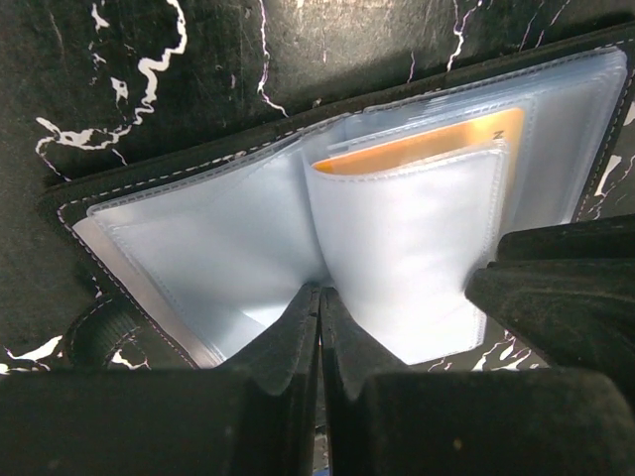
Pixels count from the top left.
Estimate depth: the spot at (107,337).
roughly 14.2 cm
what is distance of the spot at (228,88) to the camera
roughly 9.6 cm
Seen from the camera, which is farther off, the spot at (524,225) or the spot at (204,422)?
the spot at (524,225)
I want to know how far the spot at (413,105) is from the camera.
roughly 10.4 cm
